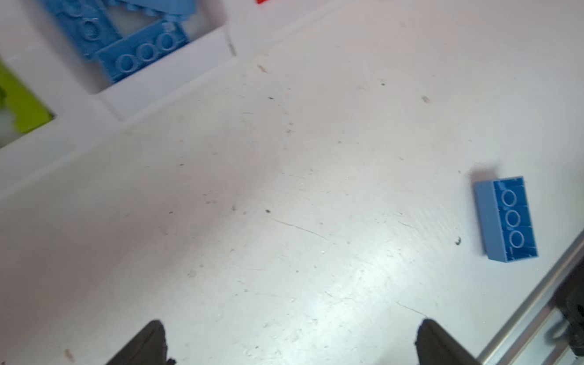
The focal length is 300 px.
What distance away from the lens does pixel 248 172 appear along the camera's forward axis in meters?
0.243

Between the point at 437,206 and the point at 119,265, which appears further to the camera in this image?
the point at 437,206

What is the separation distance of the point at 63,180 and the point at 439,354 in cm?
25.8

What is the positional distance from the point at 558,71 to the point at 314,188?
27.9 cm

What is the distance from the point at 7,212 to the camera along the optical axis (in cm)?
21.5

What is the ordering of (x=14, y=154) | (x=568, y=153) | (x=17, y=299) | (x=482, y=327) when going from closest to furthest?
(x=14, y=154), (x=17, y=299), (x=482, y=327), (x=568, y=153)

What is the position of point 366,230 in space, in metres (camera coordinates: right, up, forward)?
(0.063, -0.037, 0.252)

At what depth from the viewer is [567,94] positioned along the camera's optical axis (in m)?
0.296

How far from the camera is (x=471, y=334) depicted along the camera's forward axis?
0.257 m

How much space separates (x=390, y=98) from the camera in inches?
10.51

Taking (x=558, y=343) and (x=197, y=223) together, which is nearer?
(x=197, y=223)

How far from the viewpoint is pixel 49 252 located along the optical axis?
0.711ft

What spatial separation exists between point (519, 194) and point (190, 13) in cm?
30.2

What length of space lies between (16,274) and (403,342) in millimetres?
296

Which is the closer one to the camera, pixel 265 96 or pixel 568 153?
pixel 265 96

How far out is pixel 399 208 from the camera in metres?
0.258

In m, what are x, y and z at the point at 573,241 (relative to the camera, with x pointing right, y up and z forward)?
(0.265, -0.051, 0.280)

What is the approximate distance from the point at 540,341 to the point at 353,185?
8.27 inches

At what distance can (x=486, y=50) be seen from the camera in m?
0.287

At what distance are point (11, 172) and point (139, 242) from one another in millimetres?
87

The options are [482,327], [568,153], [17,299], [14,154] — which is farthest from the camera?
[568,153]

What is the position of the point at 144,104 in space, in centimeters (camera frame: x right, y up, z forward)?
(-10.1, 5.0, 20.0)

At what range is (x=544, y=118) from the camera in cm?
28.9
